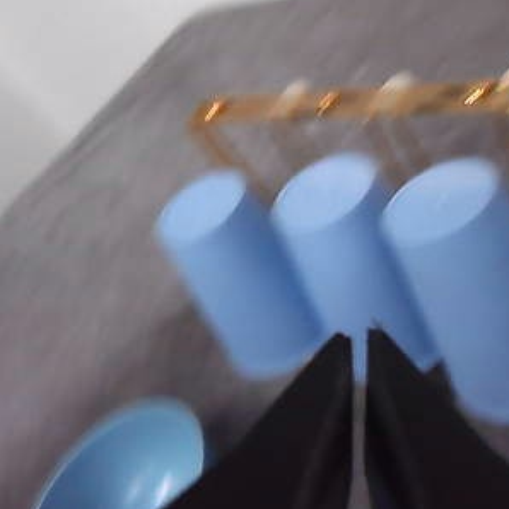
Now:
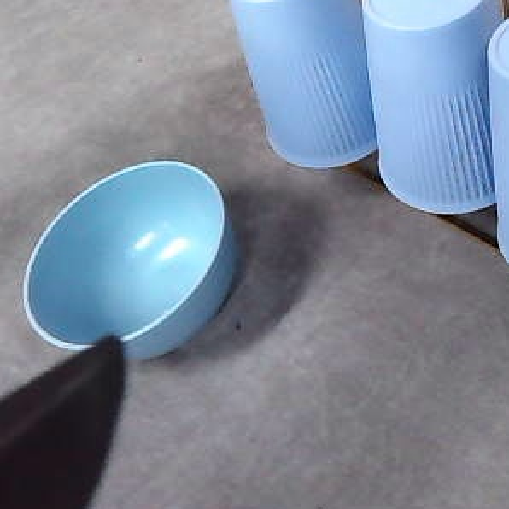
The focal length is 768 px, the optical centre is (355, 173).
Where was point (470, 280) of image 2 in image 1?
hidden
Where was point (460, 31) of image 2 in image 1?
[364, 217]
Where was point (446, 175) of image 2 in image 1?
hidden
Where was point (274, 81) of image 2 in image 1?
[223, 304]
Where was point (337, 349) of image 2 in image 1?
out of view
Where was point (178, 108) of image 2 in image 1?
[146, 362]
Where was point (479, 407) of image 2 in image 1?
out of view
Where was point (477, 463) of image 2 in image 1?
out of view
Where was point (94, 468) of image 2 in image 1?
on the gripper
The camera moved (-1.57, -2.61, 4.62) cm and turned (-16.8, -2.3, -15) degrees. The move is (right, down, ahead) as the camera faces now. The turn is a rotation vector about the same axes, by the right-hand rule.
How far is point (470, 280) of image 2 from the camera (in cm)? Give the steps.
In image 1: hidden, so can't triangulate
Depth ~ 40.5 cm
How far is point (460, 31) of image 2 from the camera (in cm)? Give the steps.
In image 1: (364, 217)
Lens distortion: small
Corrected for the turn = (364, 217) rotated by (16.8, 2.3, 15) degrees = (413, -4)
Parallax in x = 413 - 460 = -47 px
Pixels from centre = 413 - 355 = 58 px
Depth = (focal length * move right - pixels from centre * move ahead) / parallax = (768 * (-1.57) - 58 * 4.62) / (-47) = (-1205.76 - 267.96) / (-47) = -1473.72 / (-47) = 31.4 cm
